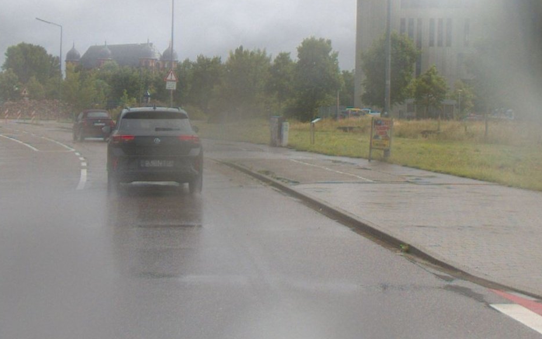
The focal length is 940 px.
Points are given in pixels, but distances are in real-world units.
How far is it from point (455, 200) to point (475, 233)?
375cm

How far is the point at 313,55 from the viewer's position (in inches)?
2852

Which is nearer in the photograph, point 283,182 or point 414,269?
point 414,269

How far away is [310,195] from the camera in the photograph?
16.4 metres

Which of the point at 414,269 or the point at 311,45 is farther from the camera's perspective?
the point at 311,45

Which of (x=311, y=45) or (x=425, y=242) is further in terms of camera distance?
(x=311, y=45)

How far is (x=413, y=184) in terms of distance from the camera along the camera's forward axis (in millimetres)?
18606

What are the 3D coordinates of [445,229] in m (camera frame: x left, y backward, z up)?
(-2.17, -11.95, -0.71)

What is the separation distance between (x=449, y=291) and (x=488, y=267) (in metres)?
1.28

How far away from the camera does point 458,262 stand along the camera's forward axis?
974cm

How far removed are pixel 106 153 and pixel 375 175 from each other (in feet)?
23.4

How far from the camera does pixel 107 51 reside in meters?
55.1

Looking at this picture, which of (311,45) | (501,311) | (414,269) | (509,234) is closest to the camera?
(501,311)

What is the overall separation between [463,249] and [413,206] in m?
4.06

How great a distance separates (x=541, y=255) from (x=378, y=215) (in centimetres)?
353

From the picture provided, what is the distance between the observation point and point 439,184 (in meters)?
18.5

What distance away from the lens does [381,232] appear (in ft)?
38.5

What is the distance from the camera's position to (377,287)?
8.44 metres

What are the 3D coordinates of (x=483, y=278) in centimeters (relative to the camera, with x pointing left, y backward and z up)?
(-196, -890, -96)

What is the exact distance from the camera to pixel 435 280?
28.7ft

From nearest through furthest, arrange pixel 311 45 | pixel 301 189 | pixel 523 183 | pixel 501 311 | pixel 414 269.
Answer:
pixel 501 311, pixel 414 269, pixel 301 189, pixel 523 183, pixel 311 45

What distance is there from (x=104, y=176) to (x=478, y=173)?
9.05m

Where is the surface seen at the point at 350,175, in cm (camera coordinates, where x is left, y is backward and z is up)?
(-175, -2097, -11)
